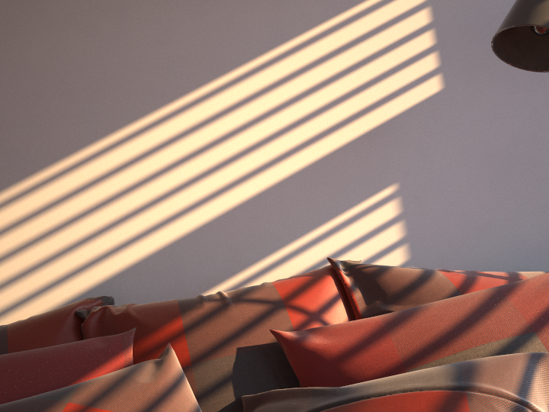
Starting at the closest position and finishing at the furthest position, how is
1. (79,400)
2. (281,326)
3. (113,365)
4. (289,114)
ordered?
(79,400) → (113,365) → (281,326) → (289,114)

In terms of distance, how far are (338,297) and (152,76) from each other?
835mm

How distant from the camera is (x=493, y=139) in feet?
6.93

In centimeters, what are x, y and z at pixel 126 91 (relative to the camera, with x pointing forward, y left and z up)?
(195, 43, 33)

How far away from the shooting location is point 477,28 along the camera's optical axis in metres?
2.14

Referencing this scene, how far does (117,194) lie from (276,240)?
48 centimetres

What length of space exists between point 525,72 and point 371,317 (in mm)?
995

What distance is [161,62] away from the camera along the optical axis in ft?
6.46

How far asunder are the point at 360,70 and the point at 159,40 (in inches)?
23.9

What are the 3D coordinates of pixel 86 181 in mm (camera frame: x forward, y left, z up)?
(1907, 535, 70)

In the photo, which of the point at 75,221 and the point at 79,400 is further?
the point at 75,221

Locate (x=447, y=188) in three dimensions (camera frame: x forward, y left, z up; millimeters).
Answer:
(2075, -526, 52)

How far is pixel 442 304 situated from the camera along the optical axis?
1507 mm

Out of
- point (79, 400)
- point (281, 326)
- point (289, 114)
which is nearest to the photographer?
point (79, 400)

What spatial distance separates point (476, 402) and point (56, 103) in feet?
4.56

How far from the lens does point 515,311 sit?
4.77 feet

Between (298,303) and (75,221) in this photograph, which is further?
(75,221)

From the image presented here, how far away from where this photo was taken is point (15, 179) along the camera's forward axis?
1.88m

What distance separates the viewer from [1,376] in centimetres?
136

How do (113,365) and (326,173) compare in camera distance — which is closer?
(113,365)

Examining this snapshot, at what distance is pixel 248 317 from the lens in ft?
5.31

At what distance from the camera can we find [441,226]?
206 centimetres

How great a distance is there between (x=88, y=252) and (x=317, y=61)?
0.88 meters
